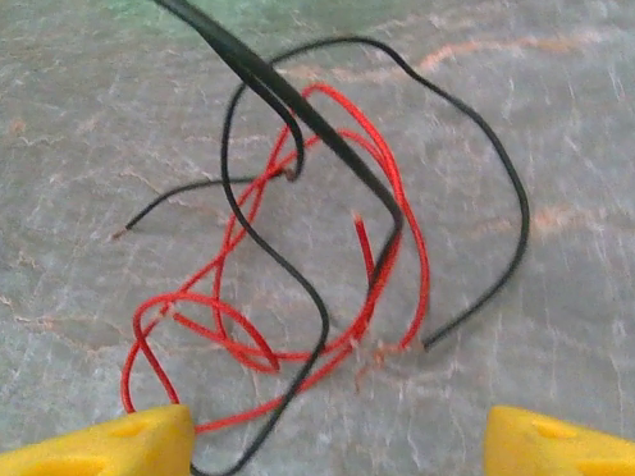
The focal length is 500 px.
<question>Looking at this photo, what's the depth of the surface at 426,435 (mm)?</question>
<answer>193 mm</answer>
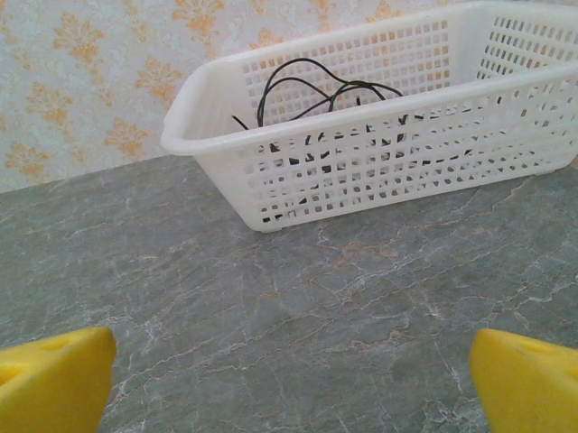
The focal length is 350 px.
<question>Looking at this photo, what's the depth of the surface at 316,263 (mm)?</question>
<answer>263 mm</answer>
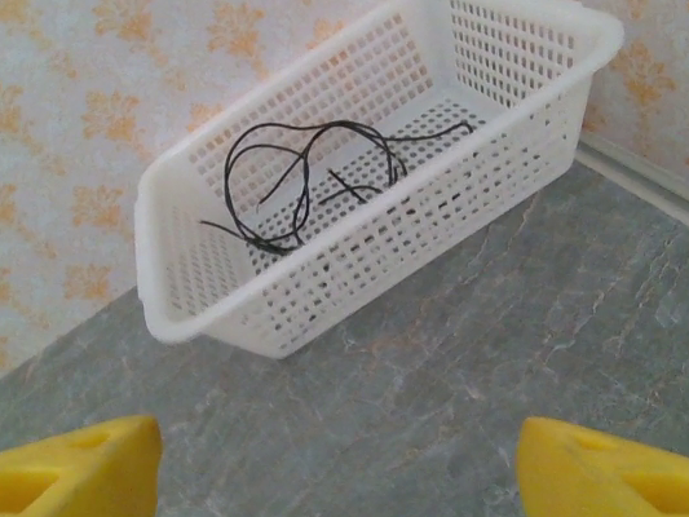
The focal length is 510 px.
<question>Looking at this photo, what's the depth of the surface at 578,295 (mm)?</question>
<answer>315 mm</answer>
